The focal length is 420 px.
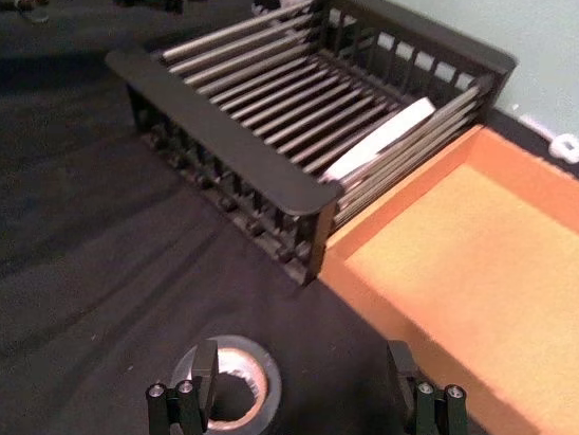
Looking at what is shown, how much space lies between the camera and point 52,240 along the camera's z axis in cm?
30.4

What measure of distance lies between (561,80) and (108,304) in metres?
0.45

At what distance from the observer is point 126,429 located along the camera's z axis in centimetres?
22.5

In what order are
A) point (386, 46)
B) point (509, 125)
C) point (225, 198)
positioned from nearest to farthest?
point (225, 198)
point (509, 125)
point (386, 46)

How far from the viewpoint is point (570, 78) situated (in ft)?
1.29

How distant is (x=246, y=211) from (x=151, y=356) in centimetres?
12.0

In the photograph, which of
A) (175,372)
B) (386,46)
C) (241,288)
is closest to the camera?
(175,372)

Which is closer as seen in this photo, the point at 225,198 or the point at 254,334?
the point at 254,334

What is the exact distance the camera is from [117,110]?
410 millimetres

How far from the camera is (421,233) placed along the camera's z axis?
33.1 cm

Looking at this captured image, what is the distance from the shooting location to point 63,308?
0.27 metres

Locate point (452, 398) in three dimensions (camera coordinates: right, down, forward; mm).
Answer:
(59, 66, 149)

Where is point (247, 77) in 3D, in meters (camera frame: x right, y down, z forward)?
(-0.043, -0.145, 0.435)

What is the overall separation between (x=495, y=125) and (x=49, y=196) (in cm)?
43.0

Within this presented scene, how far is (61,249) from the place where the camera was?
300mm

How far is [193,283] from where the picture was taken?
0.29 meters

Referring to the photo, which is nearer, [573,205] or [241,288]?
[241,288]

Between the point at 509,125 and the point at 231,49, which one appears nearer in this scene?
the point at 231,49

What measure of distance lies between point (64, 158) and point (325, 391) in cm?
29.2

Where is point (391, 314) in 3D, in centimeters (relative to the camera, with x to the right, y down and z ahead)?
(6.2, 6.0, 25.3)

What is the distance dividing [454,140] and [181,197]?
0.763 ft

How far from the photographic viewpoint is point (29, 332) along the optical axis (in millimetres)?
258

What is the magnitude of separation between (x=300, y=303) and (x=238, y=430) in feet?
0.32
